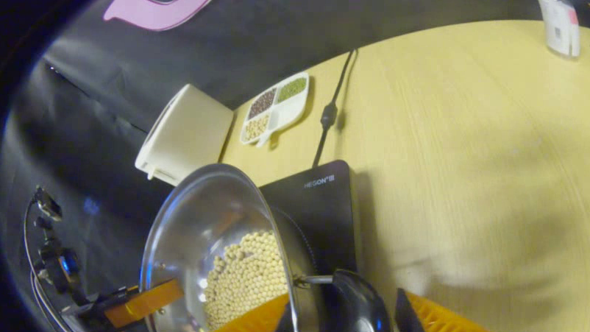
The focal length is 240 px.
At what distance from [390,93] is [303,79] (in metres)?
0.191

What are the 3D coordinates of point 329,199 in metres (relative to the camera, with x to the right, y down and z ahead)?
(0.031, 0.034, 0.209)

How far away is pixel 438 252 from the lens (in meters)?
0.162

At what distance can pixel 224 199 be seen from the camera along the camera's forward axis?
24.2 cm

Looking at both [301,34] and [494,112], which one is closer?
[494,112]

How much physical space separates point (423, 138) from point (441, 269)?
0.515ft

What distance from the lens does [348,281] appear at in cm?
10.5

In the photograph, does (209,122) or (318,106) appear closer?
(318,106)

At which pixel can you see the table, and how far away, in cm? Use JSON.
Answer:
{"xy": [504, 224], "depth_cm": 13.5}

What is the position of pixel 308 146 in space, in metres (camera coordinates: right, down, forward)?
(0.019, -0.031, 0.338)

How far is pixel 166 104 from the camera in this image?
54.1 cm

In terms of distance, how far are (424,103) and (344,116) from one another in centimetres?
11.3

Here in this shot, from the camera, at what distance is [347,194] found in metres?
0.199

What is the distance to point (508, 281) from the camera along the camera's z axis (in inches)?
4.24

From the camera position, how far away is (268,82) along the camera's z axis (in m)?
0.509

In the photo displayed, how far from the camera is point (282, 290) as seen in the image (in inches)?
7.02

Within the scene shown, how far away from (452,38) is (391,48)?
114 mm
